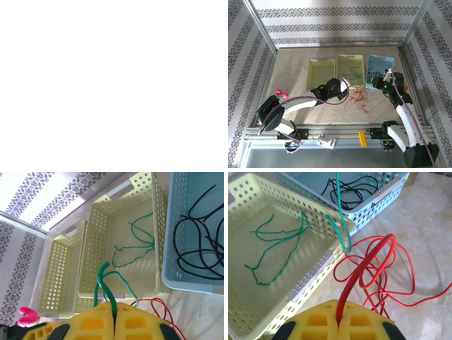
Input: Tell me how far into the scene the pale yellow basket seen at (91,235) sits, measured from the camera. I need it in metres. Number only.
Output: 0.41
Input: Depth of the blue basket seen at (167,224) from the viewer in metres? Number only.
Output: 0.23
Input: Find the distance between the spot at pixel (202,258) and the camera. I need it in metres. Number only.
Output: 0.25
Input: Can you estimate how far the pale yellow basket seen at (91,235) is from the spot at pixel (202,258) in metres? Number only.
Output: 0.28
Input: What's the distance to the spot at pixel (90,257) from the camera position in metres? Number only.
Output: 0.38
Input: Depth of the spot at pixel (203,244) minus depth of the spot at pixel (114,314) in metres? Number only.
Output: 0.18
